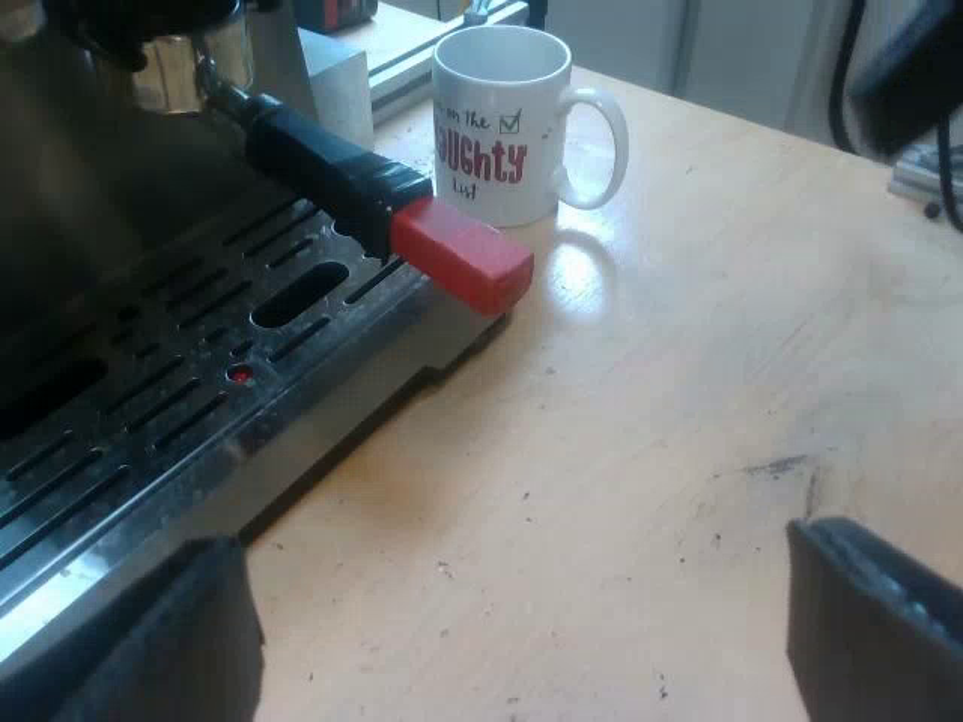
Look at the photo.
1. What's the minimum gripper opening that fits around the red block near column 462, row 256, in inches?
That'd be about 1.0 inches.
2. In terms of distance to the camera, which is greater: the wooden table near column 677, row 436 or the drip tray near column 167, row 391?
My answer is the wooden table.
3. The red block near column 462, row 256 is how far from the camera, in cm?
I'd say 28.9 centimeters.
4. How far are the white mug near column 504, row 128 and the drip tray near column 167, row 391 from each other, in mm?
Around 248 millimeters.
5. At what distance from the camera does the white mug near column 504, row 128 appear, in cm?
51.7 centimeters, roughly.
